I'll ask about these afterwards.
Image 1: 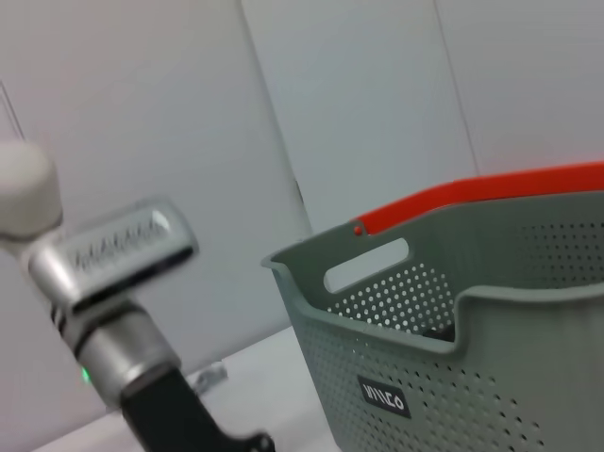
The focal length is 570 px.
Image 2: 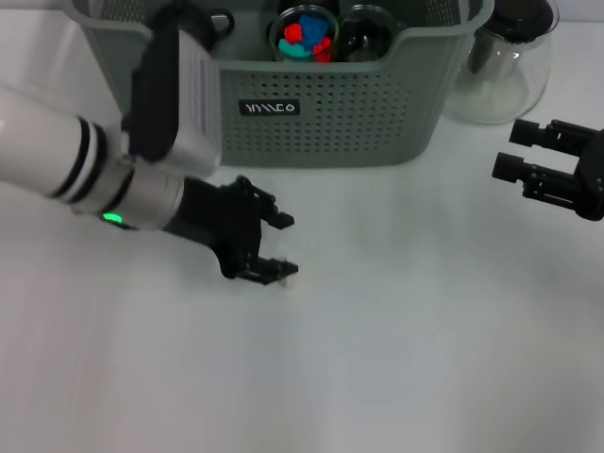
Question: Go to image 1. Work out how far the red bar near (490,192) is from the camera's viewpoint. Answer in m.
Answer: 0.587

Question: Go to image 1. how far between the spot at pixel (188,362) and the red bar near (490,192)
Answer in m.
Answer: 0.548

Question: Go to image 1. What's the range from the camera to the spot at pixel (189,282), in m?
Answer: 0.899

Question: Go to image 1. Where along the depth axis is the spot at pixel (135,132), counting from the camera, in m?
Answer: 0.853

